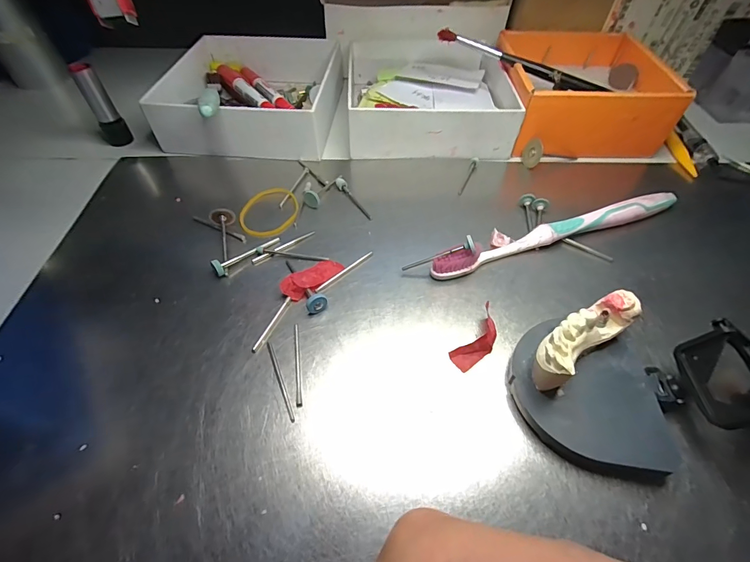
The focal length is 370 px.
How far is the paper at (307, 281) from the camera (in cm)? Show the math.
Opposite edges: (282, 294), (342, 264)
Actual size parallel to the image plane ≈ 3.9 cm
Apparent size = sqrt((342 - 282)^2 + (294 - 264)^2) = 67 px
Depth = focal length * actual size / apparent size = 370 * 3.9 / 67 = 21.5 cm
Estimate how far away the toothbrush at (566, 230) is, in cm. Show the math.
Opposite edges: (429, 273), (675, 196)
Actual size parallel to the image plane ≈ 16.2 cm
Apparent size = sqrt((675 - 429)^2 + (273 - 196)^2) = 258 px
Depth = focal length * actual size / apparent size = 370 * 16.2 / 258 = 23.2 cm
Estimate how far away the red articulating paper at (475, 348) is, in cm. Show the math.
Opposite edges: (489, 304), (449, 358)
Actual size parallel to the image plane ≈ 3.4 cm
Apparent size = sqrt((489 - 449)^2 + (358 - 304)^2) = 67 px
Depth = focal length * actual size / apparent size = 370 * 3.4 / 67 = 18.8 cm
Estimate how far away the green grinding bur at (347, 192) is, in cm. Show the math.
Opposite edges: (338, 176), (370, 220)
Actual size parallel to the image plane ≈ 3.8 cm
Apparent size = sqrt((370 - 338)^2 + (220 - 176)^2) = 54 px
Depth = focal length * actual size / apparent size = 370 * 3.8 / 54 = 26.0 cm
